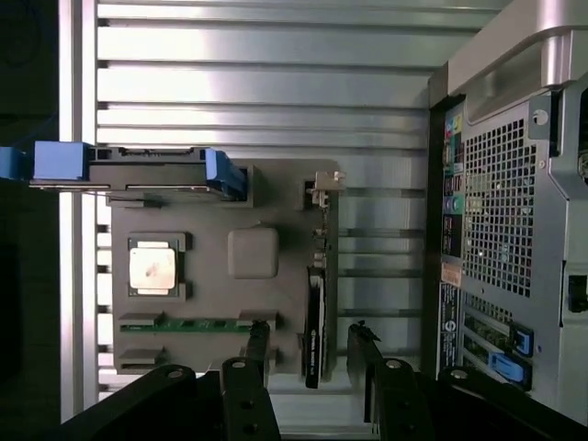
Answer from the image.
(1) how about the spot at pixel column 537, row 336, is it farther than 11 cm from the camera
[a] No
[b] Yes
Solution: [b]
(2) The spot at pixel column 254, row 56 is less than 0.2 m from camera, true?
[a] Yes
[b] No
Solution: [b]
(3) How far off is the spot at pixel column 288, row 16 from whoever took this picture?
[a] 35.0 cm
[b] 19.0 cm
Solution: [a]
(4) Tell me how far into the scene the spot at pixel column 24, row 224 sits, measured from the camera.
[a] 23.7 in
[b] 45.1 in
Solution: [b]
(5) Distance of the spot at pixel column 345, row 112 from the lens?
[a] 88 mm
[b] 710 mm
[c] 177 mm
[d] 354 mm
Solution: [d]
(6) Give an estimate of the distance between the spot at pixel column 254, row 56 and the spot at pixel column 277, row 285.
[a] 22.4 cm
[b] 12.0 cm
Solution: [a]
